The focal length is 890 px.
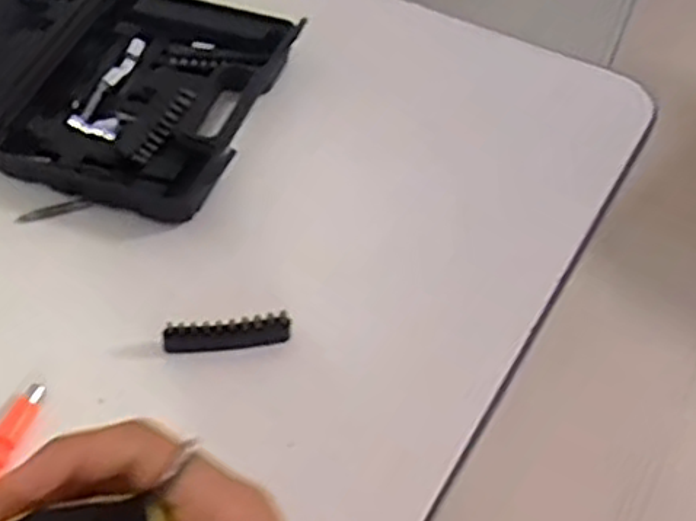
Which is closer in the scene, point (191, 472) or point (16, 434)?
point (191, 472)

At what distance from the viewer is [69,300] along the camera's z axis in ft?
1.78

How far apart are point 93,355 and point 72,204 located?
118mm

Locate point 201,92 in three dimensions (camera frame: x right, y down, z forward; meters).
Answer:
(-0.108, -0.123, 0.641)

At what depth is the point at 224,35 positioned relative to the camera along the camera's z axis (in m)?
0.67

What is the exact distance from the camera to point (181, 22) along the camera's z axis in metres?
0.67

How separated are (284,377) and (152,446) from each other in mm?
255

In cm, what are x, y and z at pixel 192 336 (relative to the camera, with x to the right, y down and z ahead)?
(-9.1, 4.5, 51.3)

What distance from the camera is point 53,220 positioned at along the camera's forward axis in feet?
1.88

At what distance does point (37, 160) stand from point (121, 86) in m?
0.10

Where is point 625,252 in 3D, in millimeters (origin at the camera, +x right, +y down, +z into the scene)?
(535, -17, 1840)

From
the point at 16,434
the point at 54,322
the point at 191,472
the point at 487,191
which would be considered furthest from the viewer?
the point at 487,191

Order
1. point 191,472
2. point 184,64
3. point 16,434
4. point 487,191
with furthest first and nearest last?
point 487,191, point 184,64, point 16,434, point 191,472

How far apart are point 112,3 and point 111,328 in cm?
29.7

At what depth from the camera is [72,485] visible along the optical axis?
0.28 metres

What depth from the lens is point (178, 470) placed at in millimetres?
287

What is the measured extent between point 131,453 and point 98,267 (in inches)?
11.66

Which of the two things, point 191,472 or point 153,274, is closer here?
point 191,472

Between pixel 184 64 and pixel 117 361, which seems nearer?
pixel 117 361

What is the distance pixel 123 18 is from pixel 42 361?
0.997 ft

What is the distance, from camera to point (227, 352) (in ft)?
1.74

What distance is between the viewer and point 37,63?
0.64m

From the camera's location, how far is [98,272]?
0.55 meters
